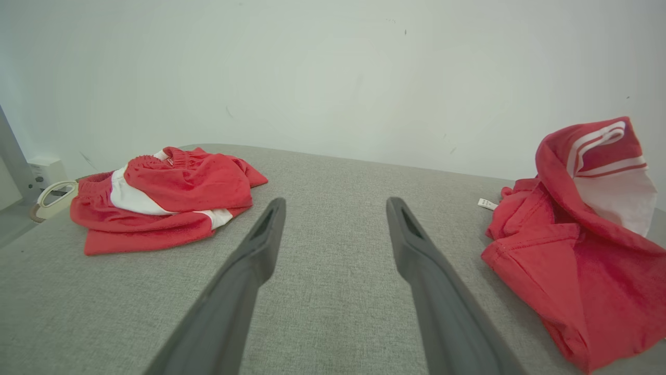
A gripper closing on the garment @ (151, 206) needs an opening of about 9.1 centimeters.
